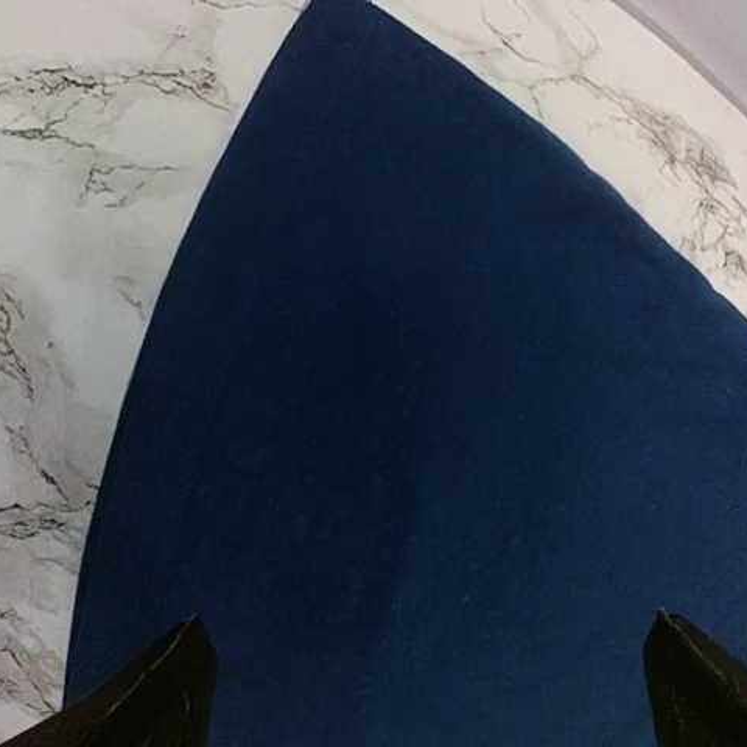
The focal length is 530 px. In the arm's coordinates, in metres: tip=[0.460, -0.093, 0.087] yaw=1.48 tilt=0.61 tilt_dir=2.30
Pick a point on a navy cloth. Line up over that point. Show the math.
Navy cloth: pixel (448, 427)
Going straight down, the gripper lands at: (328, 549)
Gap right in the image ≈ 0.045 m
Gap up in the image ≈ 0.038 m
Image right, in the arm's axes = (cos(yaw), sin(yaw)) = (cos(1.48), sin(1.48)) = (0.091, 0.996)
Image up, in the arm's axes = (-sin(yaw), cos(yaw)) = (-0.996, 0.091)
Move = gap right × image right + gap up × image up = 0.045 × (0.091, 0.996) + 0.038 × (-0.996, 0.091) = (-0.034, 0.048) m
Goal = tip + move = (0.460, -0.093) + (-0.034, 0.048) = (0.426, -0.045) m
Distance to move = √((-0.034)² + 0.048²) = 0.059 m
Lined up already (within 0.02 m)? 0.059 ≥ 0.02, so no
